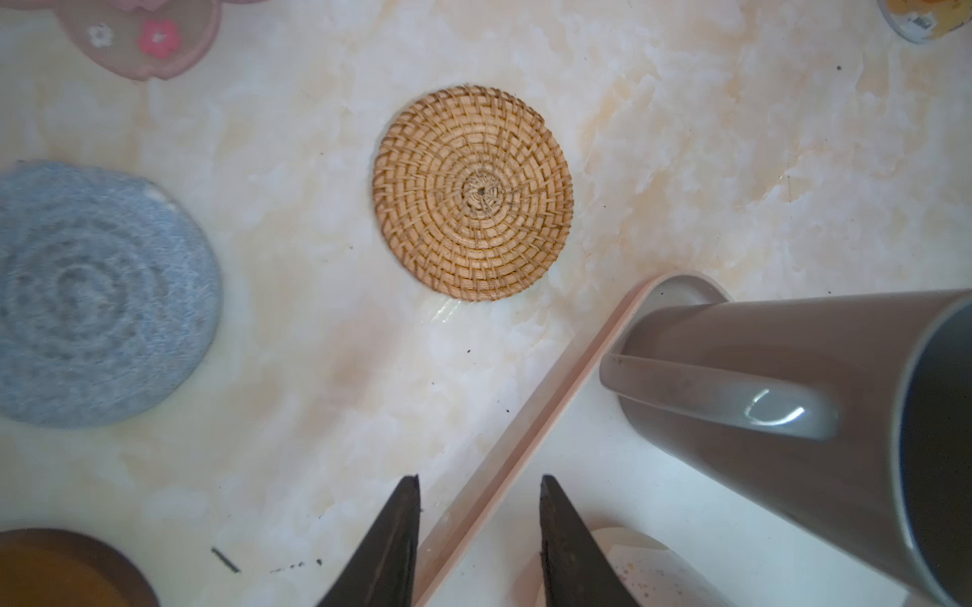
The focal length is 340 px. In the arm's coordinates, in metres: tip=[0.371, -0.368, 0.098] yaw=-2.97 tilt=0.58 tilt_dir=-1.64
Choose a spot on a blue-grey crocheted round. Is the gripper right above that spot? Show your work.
Blue-grey crocheted round: at (109, 270)
Where the gripper would land: (449, 417)
Error right in the picture ~ -0.149 m
Error up in the picture ~ 0.066 m
Picture right, in the arm's axes = (cos(yaw), sin(yaw)) = (cos(-2.97), sin(-2.97)) = (-0.985, -0.171)
Picture up, in the arm's axes = (-sin(yaw), cos(yaw)) = (0.171, -0.985)
Move = error right * picture right + error up * picture up = -0.149 * (-0.985, -0.171) + 0.066 * (0.171, -0.985) = (0.158, -0.040) m
New position = tip + move = (0.371, -0.368) + (0.158, -0.040) = (0.529, -0.408) m
Distance to move = sqrt(0.158**2 + (-0.040)**2) = 0.163 m
Lined up (within 0.02 m)? 0.163 >= 0.02, so no
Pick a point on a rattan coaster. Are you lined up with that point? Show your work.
Rattan coaster: at (474, 192)
Where the gripper would land: (449, 417)
Error right in the picture ~ 0.012 m
Error up in the picture ~ 0.111 m
Picture right, in the arm's axes = (cos(yaw), sin(yaw)) = (cos(-2.97), sin(-2.97)) = (-0.985, -0.171)
Picture up, in the arm's axes = (-sin(yaw), cos(yaw)) = (0.171, -0.985)
Move = error right * picture right + error up * picture up = 0.012 * (-0.985, -0.171) + 0.111 * (0.171, -0.985) = (0.007, -0.111) m
New position = tip + move = (0.371, -0.368) + (0.007, -0.111) = (0.378, -0.479) m
Distance to move = sqrt(0.007**2 + (-0.111)**2) = 0.111 m
Lined up (within 0.02 m)? 0.111 >= 0.02, so no
